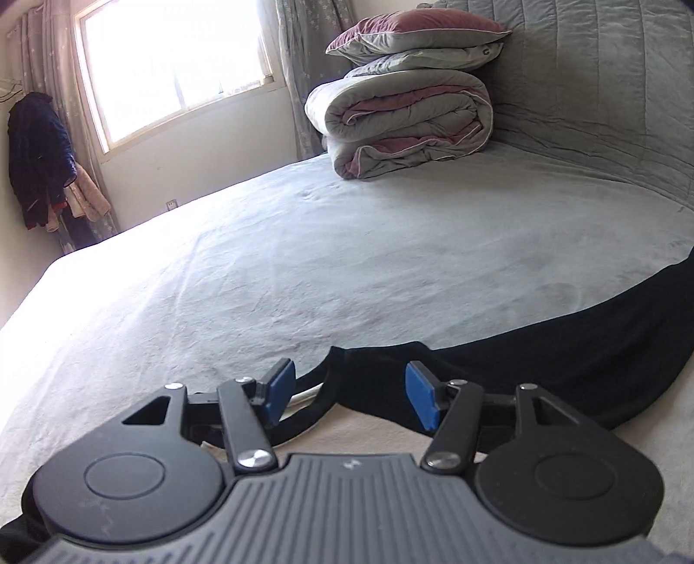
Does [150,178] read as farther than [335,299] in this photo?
Yes

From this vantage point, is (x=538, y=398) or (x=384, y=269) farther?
(x=384, y=269)

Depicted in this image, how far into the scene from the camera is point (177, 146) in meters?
1.90

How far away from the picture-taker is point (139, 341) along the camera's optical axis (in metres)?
0.41

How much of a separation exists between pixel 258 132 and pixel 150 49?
1178mm

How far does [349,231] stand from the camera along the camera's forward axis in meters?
0.56

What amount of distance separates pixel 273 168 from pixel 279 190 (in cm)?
140.7

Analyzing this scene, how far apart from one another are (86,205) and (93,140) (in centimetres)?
50.1

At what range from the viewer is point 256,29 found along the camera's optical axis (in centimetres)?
170.9

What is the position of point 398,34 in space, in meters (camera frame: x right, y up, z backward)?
(0.127, 0.657, -0.638)

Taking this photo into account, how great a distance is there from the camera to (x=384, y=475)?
5.6 centimetres

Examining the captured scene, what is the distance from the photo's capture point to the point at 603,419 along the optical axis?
166 millimetres

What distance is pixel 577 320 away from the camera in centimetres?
26.2

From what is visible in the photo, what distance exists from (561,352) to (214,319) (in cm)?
41.7

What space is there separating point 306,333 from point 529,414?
303mm

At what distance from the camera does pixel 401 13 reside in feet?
2.10

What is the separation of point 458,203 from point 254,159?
1950 mm

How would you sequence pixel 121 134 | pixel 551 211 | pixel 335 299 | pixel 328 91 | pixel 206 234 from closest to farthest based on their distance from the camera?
pixel 335 299
pixel 551 211
pixel 206 234
pixel 328 91
pixel 121 134

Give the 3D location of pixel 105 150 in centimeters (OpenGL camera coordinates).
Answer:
(-181.2, 102.1, -171.8)

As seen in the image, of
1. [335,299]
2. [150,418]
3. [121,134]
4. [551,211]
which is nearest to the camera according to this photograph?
[150,418]

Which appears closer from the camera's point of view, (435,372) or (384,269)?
(435,372)

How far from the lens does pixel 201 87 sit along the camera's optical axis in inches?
72.60

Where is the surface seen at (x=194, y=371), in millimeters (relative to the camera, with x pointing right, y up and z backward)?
(-180, -96, -336)
